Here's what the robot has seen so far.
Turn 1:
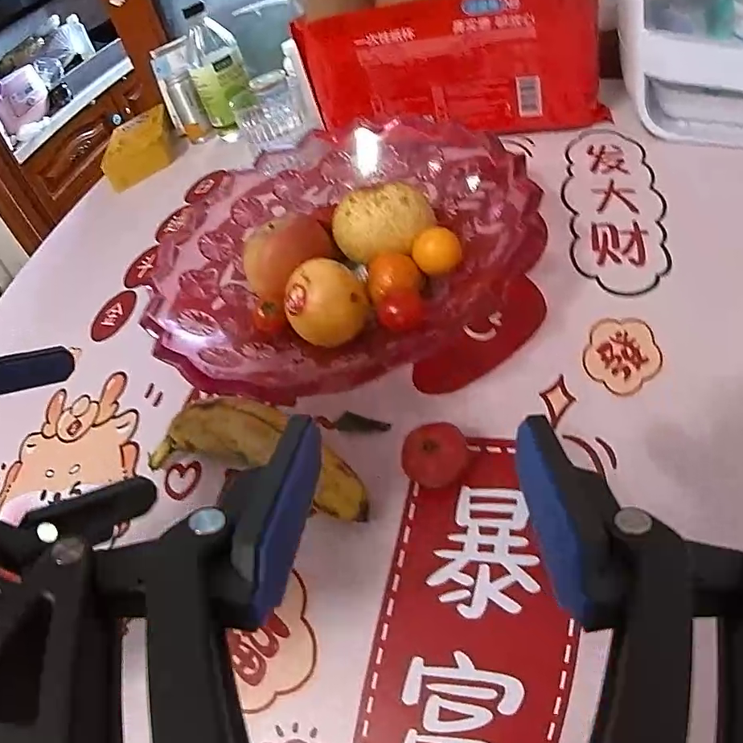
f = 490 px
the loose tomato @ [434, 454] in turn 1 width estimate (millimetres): 37
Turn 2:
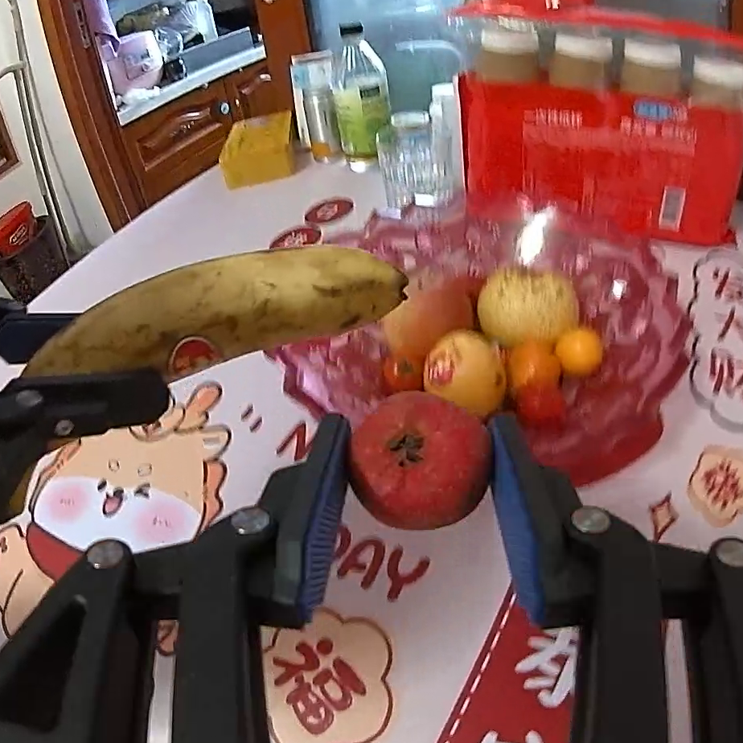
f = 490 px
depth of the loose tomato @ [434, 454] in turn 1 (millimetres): 235
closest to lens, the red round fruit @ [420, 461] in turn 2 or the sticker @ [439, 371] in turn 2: red round fruit
